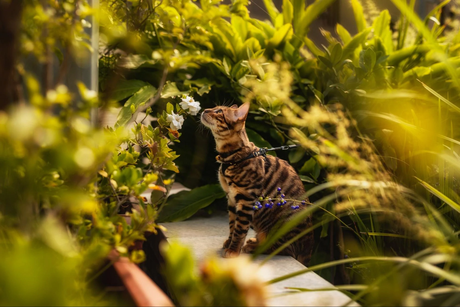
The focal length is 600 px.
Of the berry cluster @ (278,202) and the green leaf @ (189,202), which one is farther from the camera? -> green leaf
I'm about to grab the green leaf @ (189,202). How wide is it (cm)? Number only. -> 6.1
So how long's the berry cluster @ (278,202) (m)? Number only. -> 0.103
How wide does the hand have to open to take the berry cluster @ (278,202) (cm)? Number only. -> 3.6
